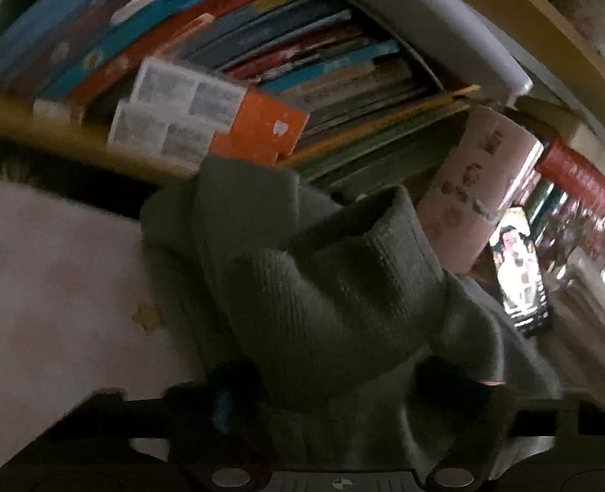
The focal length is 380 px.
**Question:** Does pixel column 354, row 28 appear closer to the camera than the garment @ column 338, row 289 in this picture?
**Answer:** no

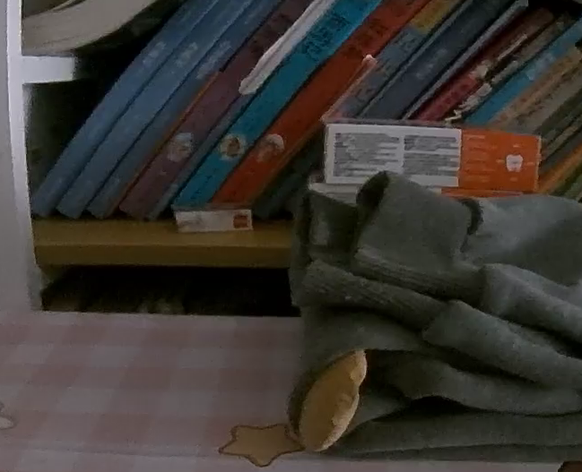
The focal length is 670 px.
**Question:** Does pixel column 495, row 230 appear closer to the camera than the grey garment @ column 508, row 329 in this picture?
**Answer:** no

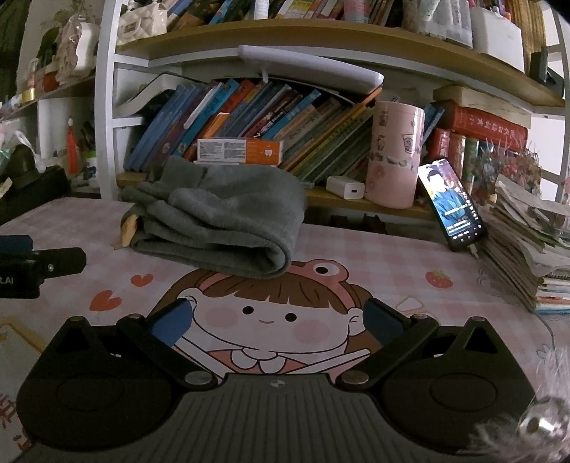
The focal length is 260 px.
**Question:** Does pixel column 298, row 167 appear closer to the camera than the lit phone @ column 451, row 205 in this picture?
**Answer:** no

